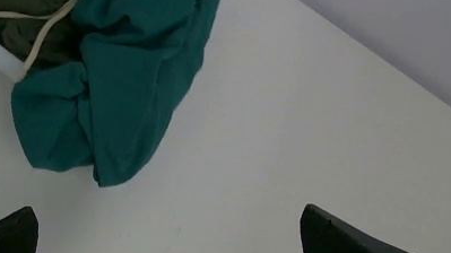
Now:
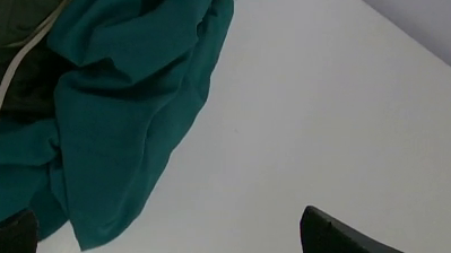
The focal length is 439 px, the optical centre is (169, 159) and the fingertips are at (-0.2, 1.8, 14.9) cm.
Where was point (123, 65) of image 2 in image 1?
[138, 21]
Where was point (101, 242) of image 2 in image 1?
[118, 180]
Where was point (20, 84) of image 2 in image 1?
[51, 43]
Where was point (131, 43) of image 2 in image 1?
[143, 6]
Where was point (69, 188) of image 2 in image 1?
[94, 117]
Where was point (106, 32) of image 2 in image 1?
[122, 0]
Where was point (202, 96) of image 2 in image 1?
[198, 61]
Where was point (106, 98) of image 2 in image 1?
[124, 46]
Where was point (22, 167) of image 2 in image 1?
[55, 98]
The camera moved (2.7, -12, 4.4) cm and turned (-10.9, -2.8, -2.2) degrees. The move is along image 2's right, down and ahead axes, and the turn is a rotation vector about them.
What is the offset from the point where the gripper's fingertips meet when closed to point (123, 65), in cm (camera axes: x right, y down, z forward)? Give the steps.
Match in image 1: (138, 21)
Lens distortion: small
Corrected for the turn = (138, 21) rotated by (10.9, 2.8, 2.2) degrees = (165, -78)
Parallax in y = -78 − 65 = -143 px
Pixels from centre = -78 − 159 = -237 px
Depth = (focal length × move down − pixels from centre × move ahead) ÷ parallax = (439 × (-12) − (-237) × 4.4) ÷ (-143) = (-5268 − (-1042.8)) ÷ (-143) = -4225.2 ÷ (-143) = 29.5 cm
Right of the camera = (x − centre x) × depth ÷ focal length = (123 − 169) × 29.5 ÷ 439 = -3.1 cm
Down from the camera = (y − centre y) × depth ÷ focal length = (65 − 159) × 29.5 ÷ 439 = -6.3 cm
From the fingertips = (right, down, depth) − fingertips = (-3.1, -6.3, 29.5) − (-0.2, 1.8, 14.9) = (-2.9, -8.1, 14.6) cm
Between the fingers? no
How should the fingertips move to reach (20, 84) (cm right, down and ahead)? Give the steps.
Match in image 1: (51, 43)
Lens distortion: small
Corrected for the turn = (51, 43) rotated by (10.9, 2.8, 2.2) degrees = (72, -55)
Parallax in y = -55 − 84 = -139 px
Pixels from centre = -55 − 159 = -214 px
Depth = (focal length × move down − pixels from centre × move ahead) ÷ parallax = (439 × (-12) − (-214) × 4.4) ÷ (-139) = (-5268 − (-941.6)) ÷ (-139) = -4326.4 ÷ (-139) = 31.1 cm
Right of the camera = (x − centre x) × depth ÷ focal length = (20 − 169) × 31.1 ÷ 439 = -10.6 cm
Down from the camera = (y − centre y) × depth ÷ focal length = (84 − 159) × 31.1 ÷ 439 = -5.3 cm
From the fingertips = (right, down, depth) − fingertips = (-10.6, -5.3, 31.1) − (-0.2, 1.8, 14.9) = (-10.4, -7.1, 16.2) cm
Between the fingers? no
